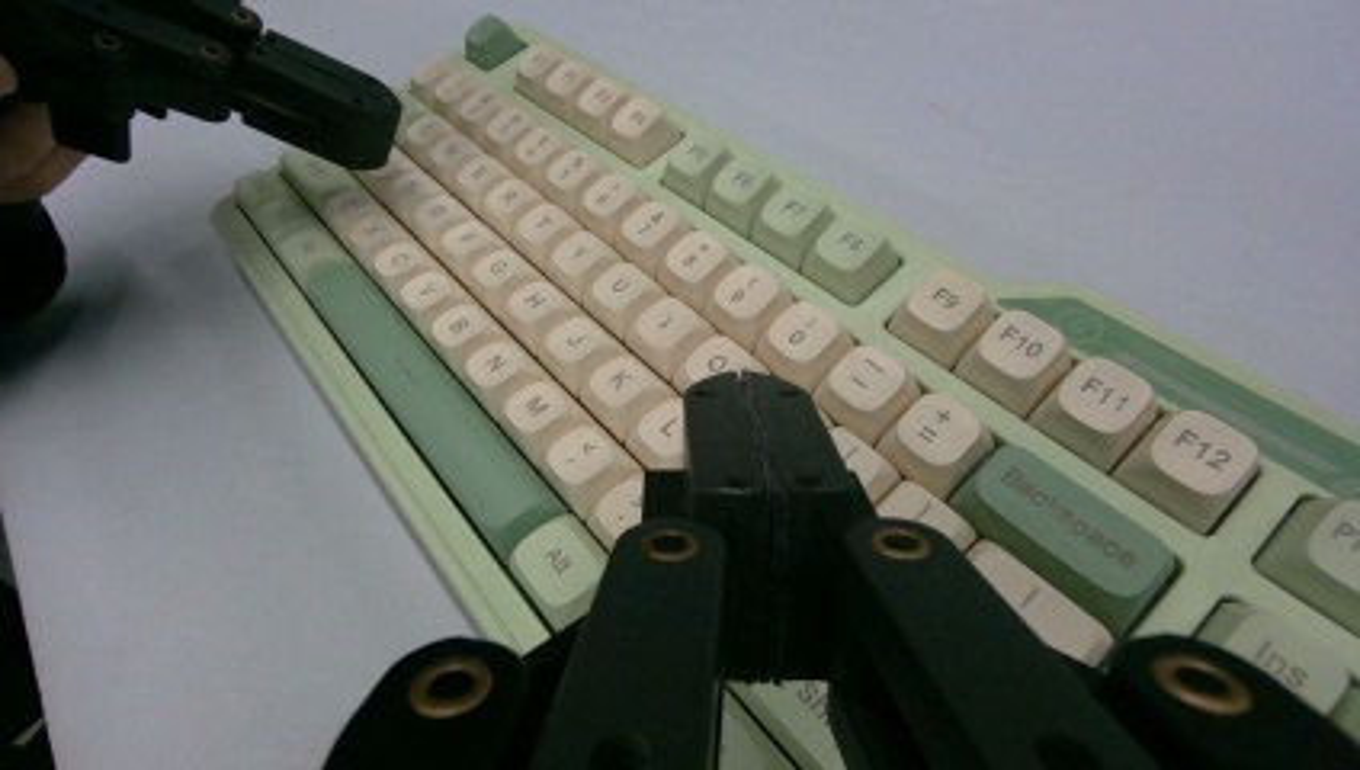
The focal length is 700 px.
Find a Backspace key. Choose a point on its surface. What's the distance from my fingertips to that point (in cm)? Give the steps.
Where the fingertips would meet: pixel (733, 425), depth: about 11.2 cm
Backspace key: pixel (1066, 514), depth: about 12.9 cm
Forward = object depth - fingertip depth = 12.9 - 11.2 = 1.7 cm
Right of the fingertips: about 6.3 cm
Down from the fingertips: about 1.8 cm
Straight-line distance = sqrt(forward^2 + right^2 + down^2) = sqrt(1.7^2 + 6.3^2 + 1.8^2) = 6.8 cm
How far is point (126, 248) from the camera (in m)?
0.282
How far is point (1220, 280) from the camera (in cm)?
19.6
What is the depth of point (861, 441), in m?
0.147
